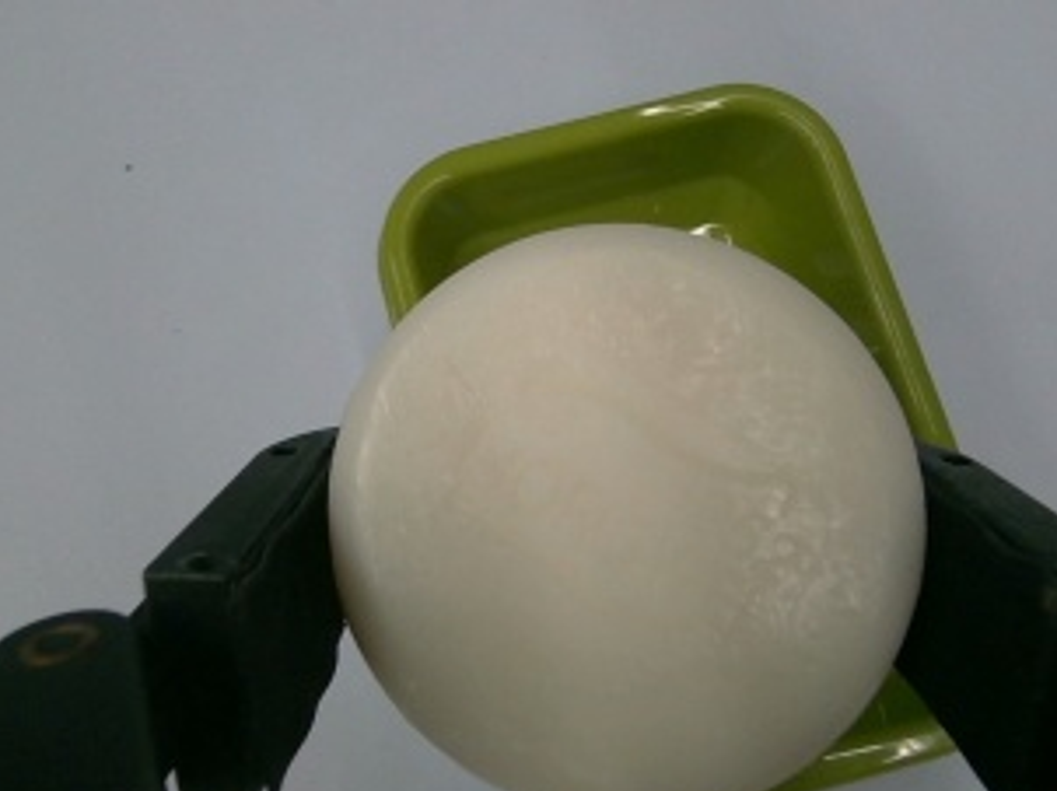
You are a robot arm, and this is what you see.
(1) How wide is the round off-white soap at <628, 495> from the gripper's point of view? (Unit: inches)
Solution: Around 2.3in across.
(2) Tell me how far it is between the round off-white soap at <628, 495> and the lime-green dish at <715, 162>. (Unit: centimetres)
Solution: Around 11.1cm.
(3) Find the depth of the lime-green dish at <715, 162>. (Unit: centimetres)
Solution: It's roughly 16.0cm from the lens.
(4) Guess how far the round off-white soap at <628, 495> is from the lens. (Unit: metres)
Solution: Somewhere near 0.072m.
